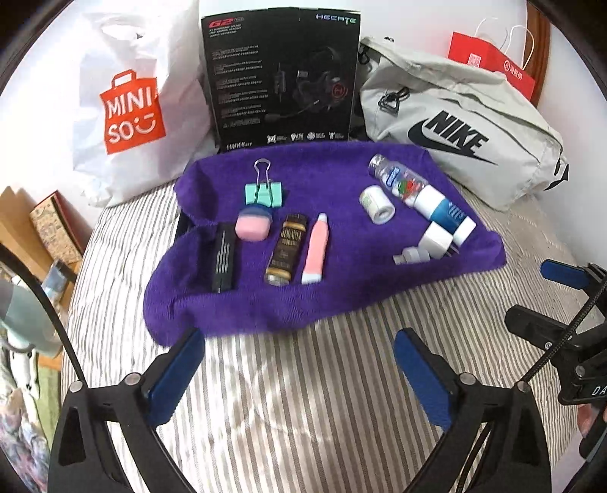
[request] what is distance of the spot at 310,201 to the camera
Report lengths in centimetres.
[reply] 26.0
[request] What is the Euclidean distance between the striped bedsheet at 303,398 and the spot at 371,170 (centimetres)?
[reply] 27.3
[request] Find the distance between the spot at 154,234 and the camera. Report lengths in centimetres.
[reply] 24.7
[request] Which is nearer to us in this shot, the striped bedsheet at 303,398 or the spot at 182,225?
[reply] striped bedsheet at 303,398
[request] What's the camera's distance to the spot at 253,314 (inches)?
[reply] 6.7
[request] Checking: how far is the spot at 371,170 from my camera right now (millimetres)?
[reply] 280
